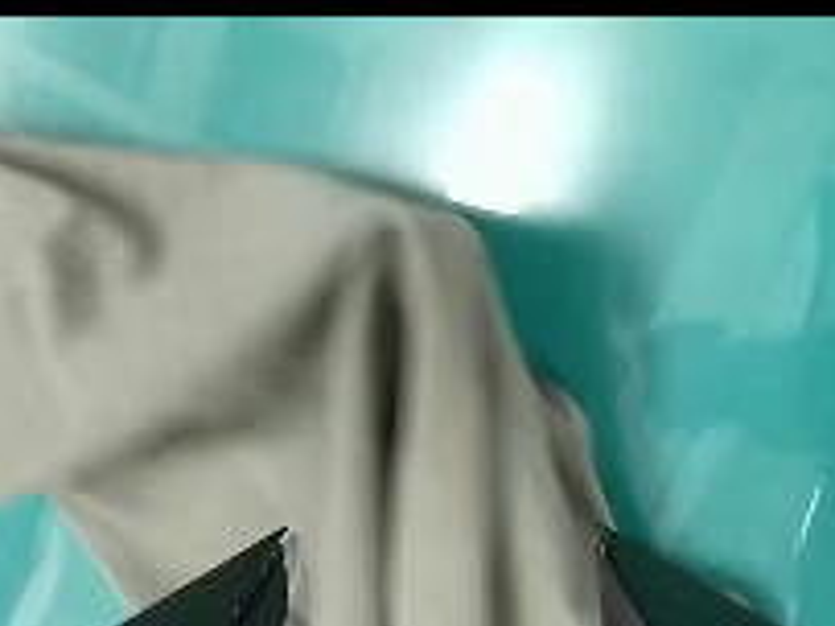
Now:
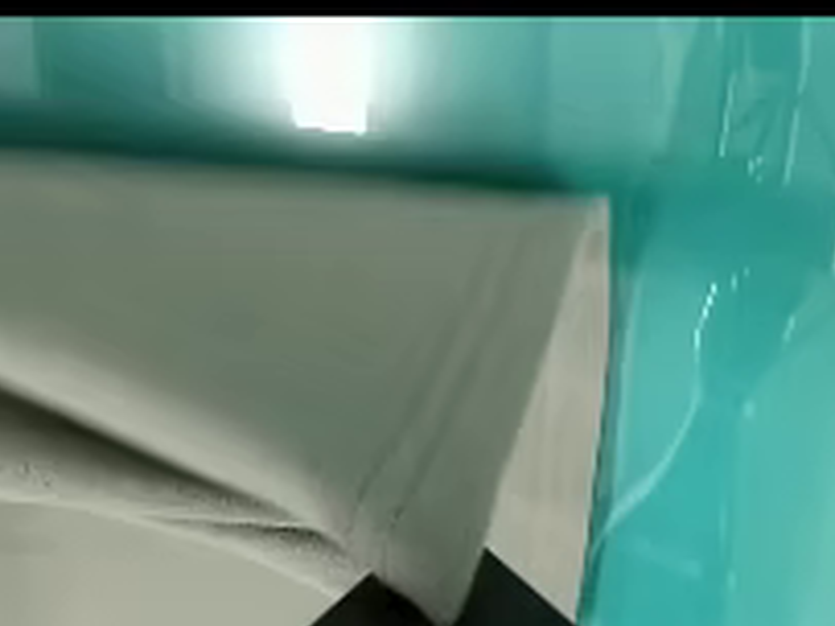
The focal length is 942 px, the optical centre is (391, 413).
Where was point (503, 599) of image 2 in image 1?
on the gripper
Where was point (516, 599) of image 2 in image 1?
on the gripper
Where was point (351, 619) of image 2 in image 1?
on the gripper
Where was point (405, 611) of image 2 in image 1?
on the gripper
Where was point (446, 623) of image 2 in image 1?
on the gripper
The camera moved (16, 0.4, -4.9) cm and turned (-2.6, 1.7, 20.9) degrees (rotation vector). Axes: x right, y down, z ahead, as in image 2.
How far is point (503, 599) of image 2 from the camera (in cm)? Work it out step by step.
In image 1: it moves with the camera, so can't triangulate
Depth: about 13.4 cm
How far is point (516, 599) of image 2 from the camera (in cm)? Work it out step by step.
In image 1: it moves with the camera, so can't triangulate
Depth: about 13.4 cm
